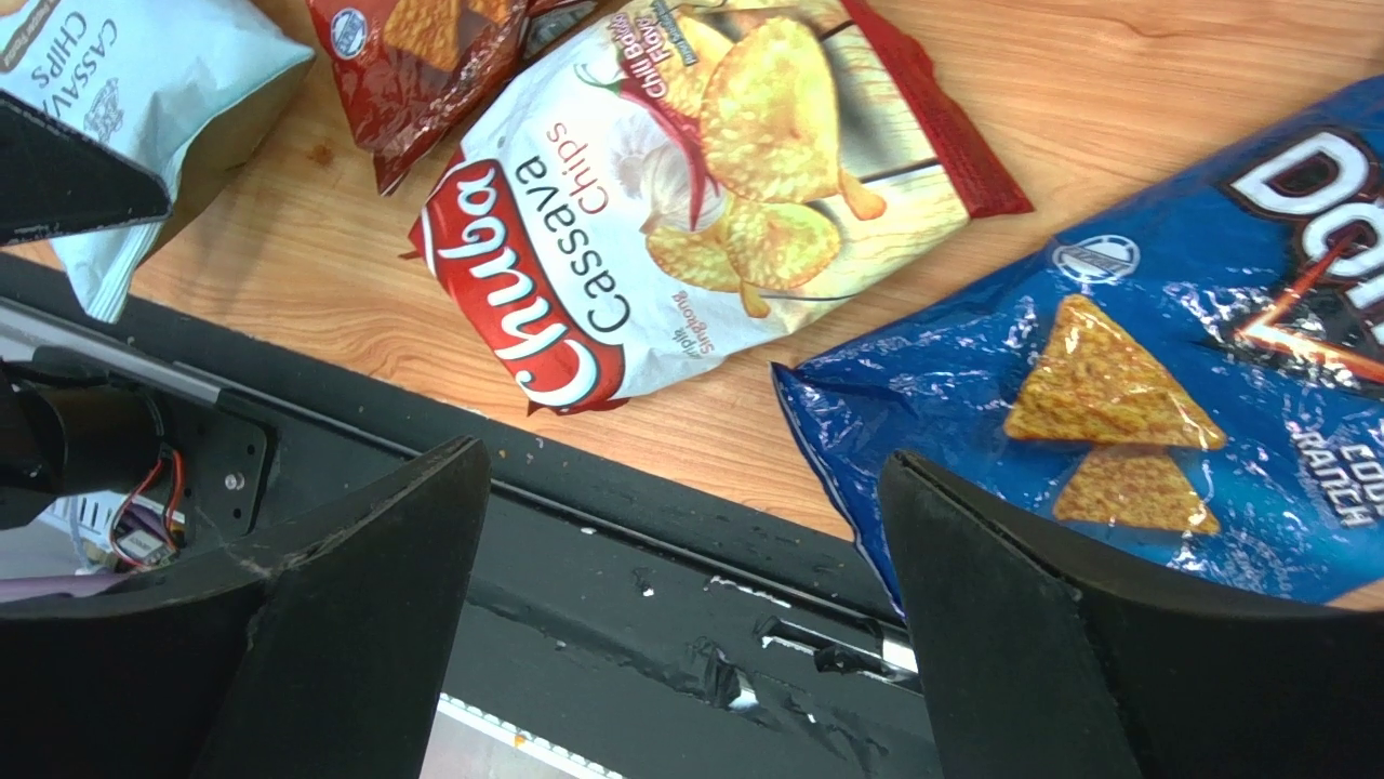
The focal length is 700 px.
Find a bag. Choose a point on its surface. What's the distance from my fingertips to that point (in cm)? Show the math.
Where the fingertips would meet: pixel (679, 468), depth ≈ 14.9 cm
Bag: pixel (679, 198), depth ≈ 30.3 cm
Ahead = object depth - fingertip depth = 30.3 - 14.9 = 15.4 cm
Right of the fingertips ≈ -0.1 cm
Down from the fingertips ≈ -9.9 cm
Straight-line distance = √(ahead² + right² + down²) = √(15.4² + (-0.1)² + (-9.9)²) = 18.3 cm
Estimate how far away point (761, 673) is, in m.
0.34
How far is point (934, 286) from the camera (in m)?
0.32
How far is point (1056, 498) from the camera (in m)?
0.27
